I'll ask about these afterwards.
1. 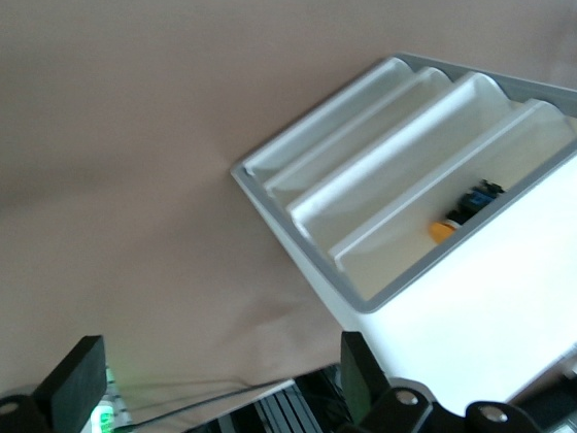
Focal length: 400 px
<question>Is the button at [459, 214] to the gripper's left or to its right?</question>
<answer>Right.</answer>
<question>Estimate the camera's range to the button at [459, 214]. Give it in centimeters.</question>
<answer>I'd estimate 38.5 cm.</answer>
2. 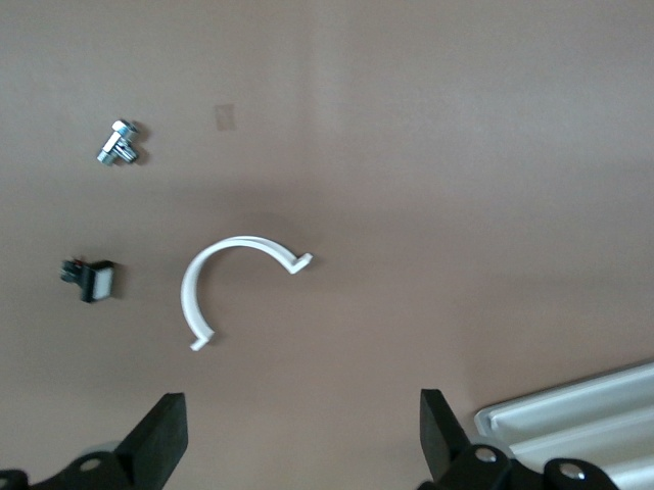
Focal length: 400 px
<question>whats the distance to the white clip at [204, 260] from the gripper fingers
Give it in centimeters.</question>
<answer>It's 36.8 cm.</answer>
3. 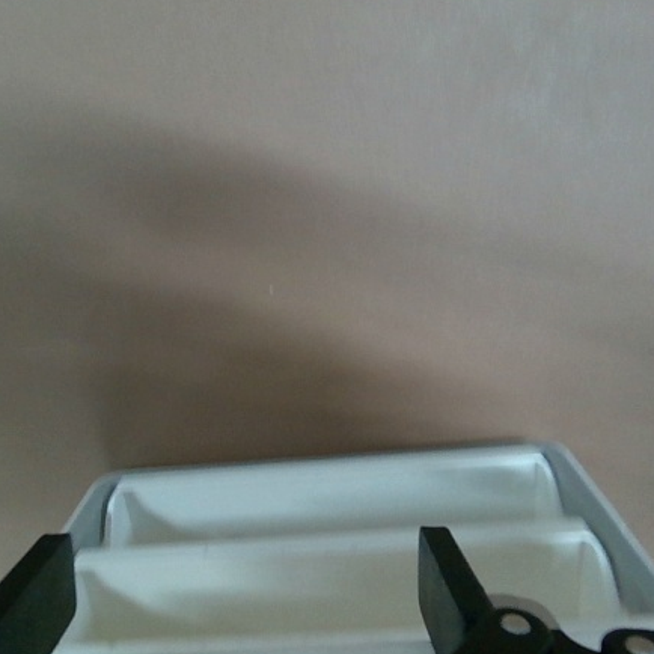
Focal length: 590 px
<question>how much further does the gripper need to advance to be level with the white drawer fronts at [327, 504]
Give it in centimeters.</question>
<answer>17.7 cm from the fingertips.</answer>
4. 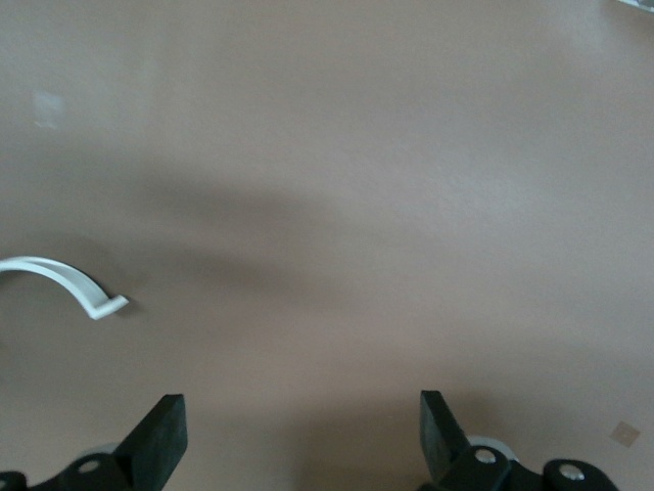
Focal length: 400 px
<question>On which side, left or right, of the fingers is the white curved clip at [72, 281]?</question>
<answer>The answer is left.</answer>
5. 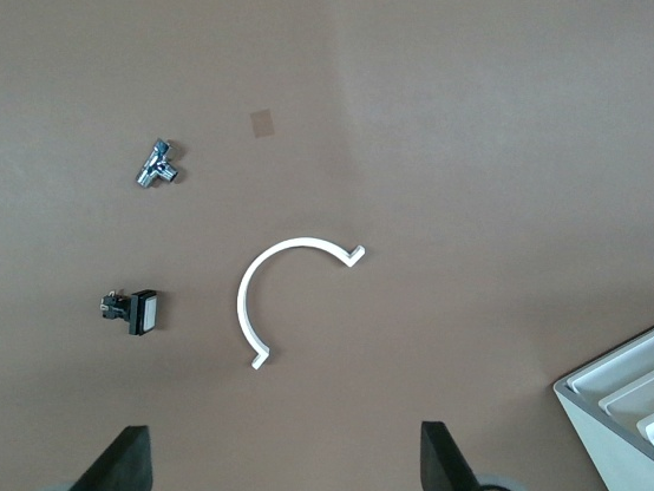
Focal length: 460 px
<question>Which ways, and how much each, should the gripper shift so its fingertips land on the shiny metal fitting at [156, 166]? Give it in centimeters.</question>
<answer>It needs 17.7 cm left, 13.9 cm up and 38.0 cm forward.</answer>
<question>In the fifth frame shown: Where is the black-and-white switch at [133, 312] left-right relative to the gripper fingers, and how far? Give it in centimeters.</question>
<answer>20.4 cm left, more or less.</answer>
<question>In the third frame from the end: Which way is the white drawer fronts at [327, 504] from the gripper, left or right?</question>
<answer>Should be right.</answer>
